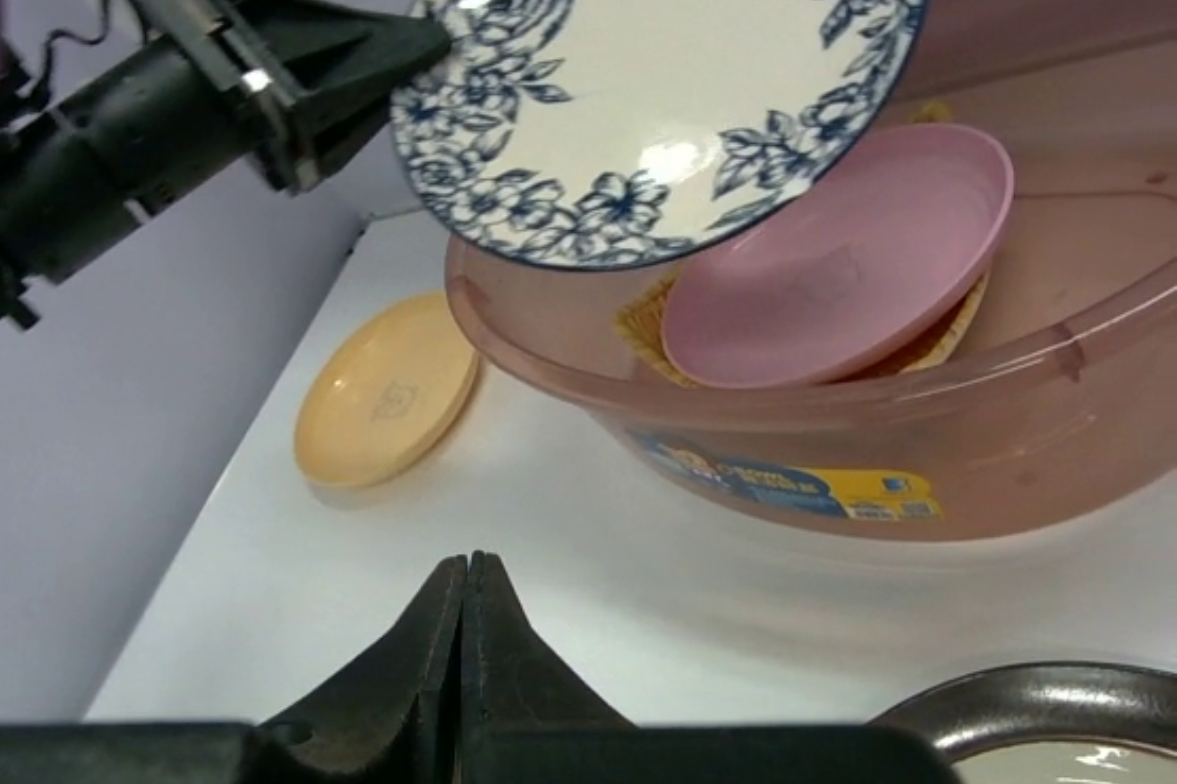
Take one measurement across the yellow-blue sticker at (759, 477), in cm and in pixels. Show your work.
True size ≈ 13.5 cm
Opposite edges: (655, 462), (937, 505)
Apparent size = √((937 − 655)² + (505 − 462)²) = 285 px
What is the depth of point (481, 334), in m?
0.418
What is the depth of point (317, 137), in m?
0.360
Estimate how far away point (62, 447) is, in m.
0.780
